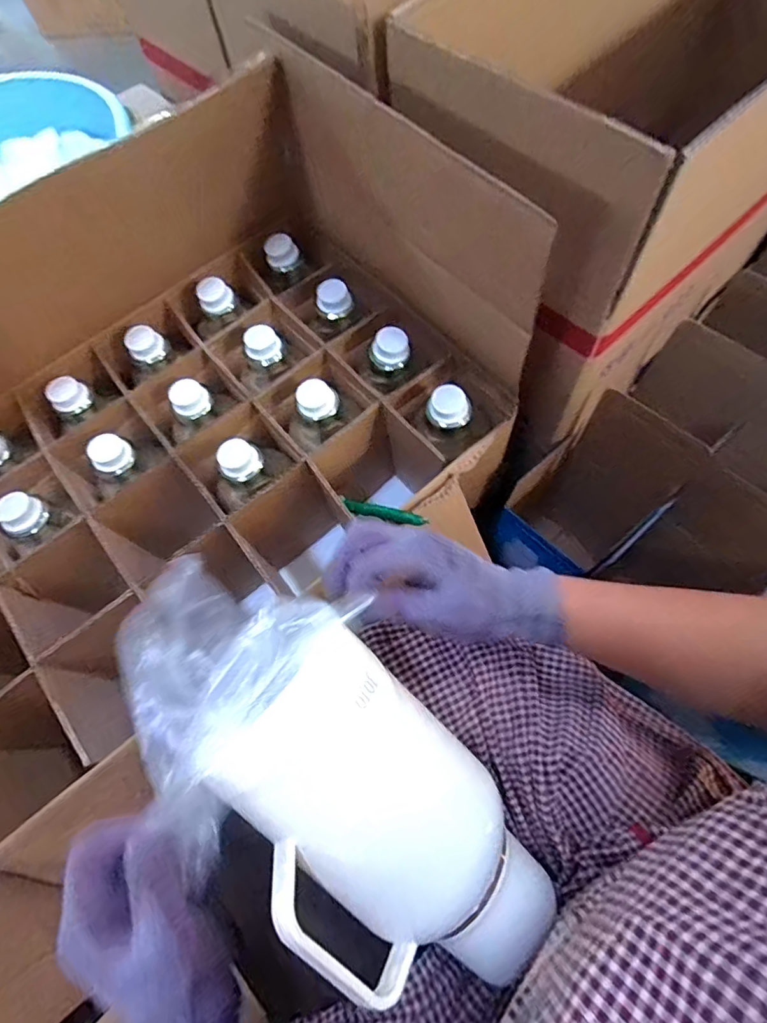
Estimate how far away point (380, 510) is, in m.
0.51
